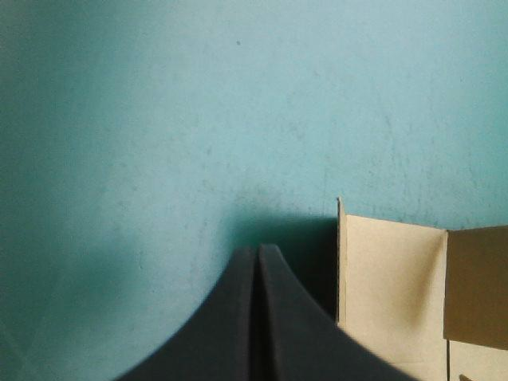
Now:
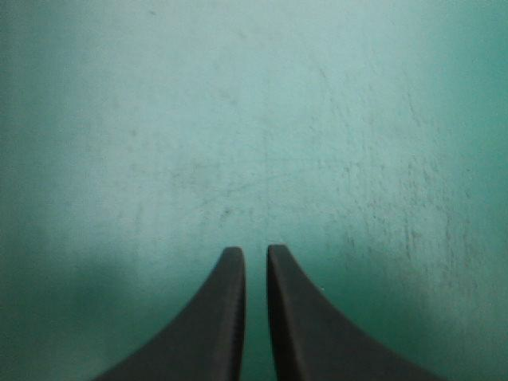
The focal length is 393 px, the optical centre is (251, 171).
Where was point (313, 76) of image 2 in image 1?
[379, 122]
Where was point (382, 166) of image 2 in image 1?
[435, 221]
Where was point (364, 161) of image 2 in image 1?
[418, 213]
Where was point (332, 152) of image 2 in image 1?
[388, 200]
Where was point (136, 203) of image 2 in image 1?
[201, 218]
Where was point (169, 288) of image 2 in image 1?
hidden
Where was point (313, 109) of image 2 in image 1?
[375, 155]
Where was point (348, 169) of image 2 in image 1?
[401, 219]
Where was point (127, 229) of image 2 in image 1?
[188, 241]
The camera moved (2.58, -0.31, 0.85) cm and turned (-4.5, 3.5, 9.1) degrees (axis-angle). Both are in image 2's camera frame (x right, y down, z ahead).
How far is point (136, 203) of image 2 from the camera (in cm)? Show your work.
Same point in image 1: (201, 218)
Lens distortion: small
With the camera's turn undone = (201, 218) rotated by (4.5, -3.5, -9.1) degrees = (183, 197)
Disparity in x = 183 - 136 = 47 px
Pixels from centre = 183 - 251 = -68 px
Depth = (focal length * move right - pixels from centre * move ahead) / disparity = (393 * 2.58 - (-68) * 0.85) / 47 = (1013.94 - (-57.8)) / 47 = 1071.74 / 47 = 22.8 cm
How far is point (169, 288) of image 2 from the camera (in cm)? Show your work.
Same point in image 1: hidden, so can't triangulate
Depth by eye ~ 23.6 cm
